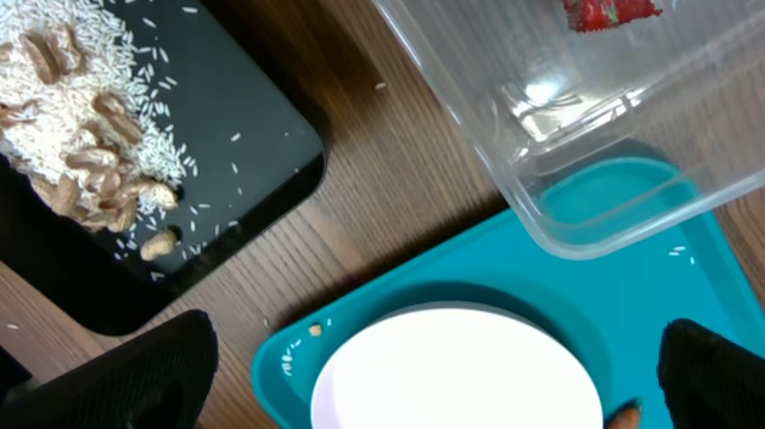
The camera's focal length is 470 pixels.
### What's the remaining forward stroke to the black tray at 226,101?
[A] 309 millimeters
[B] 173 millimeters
[B] 173 millimeters

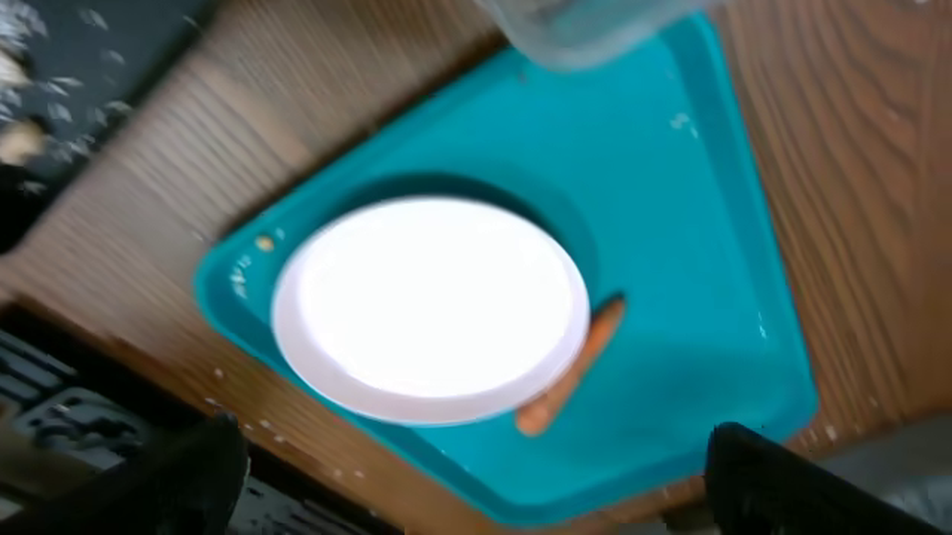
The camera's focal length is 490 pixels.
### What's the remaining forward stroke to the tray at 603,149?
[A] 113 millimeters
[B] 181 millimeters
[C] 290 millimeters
[B] 181 millimeters

